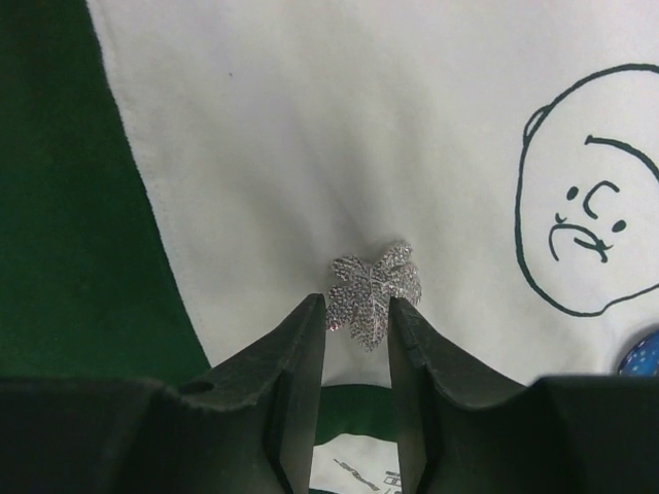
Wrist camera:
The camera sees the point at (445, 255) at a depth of 6.3 in.
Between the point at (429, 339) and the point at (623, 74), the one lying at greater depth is the point at (623, 74).
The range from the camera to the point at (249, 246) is 6.0 in.
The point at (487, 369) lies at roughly 3.2 in from the camera.
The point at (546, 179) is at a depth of 5.9 in.
